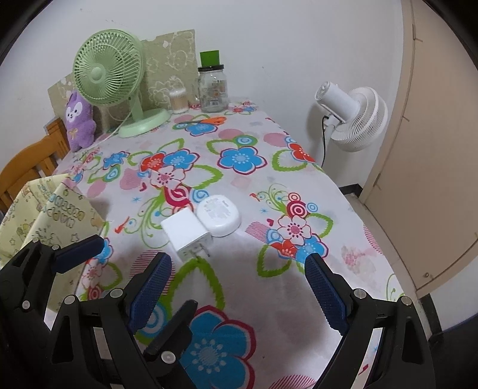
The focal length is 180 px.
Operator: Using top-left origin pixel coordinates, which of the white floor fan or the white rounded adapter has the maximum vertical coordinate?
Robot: the white rounded adapter
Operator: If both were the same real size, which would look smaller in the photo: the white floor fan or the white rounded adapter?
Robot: the white floor fan
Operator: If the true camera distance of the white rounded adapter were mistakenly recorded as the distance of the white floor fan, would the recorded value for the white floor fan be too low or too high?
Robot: too low
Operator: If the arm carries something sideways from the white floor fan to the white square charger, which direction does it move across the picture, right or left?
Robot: left
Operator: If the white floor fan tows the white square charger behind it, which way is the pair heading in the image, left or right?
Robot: right
